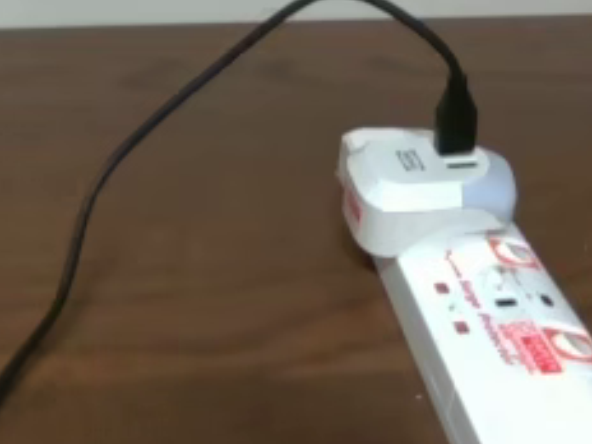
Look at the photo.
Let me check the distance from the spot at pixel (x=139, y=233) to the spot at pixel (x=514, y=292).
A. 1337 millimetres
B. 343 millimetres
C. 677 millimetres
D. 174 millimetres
D
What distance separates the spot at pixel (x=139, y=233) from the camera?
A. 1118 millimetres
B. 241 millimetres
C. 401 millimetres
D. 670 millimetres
C
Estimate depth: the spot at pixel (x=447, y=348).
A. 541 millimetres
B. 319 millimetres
B
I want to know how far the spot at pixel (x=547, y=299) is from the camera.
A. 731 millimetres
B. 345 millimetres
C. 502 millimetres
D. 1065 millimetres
B
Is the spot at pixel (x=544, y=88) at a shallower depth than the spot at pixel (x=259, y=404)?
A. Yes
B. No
B
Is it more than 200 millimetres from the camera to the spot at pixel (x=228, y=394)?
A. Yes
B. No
A
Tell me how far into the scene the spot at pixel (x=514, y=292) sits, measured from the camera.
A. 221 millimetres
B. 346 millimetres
B
